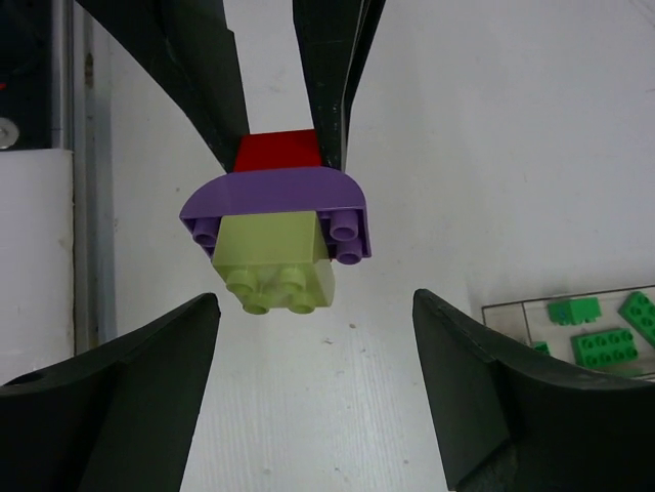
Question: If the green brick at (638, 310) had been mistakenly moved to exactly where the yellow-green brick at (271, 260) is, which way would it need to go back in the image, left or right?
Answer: Right

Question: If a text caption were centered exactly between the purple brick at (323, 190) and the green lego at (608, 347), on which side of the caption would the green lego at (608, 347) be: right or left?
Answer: Right

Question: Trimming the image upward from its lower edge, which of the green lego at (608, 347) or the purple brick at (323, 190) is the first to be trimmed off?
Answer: The green lego

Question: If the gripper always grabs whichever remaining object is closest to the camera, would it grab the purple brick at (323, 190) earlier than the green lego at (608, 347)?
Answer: Yes

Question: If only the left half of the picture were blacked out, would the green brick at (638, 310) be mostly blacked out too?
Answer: No

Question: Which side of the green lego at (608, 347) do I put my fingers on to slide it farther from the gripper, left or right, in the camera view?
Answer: Left

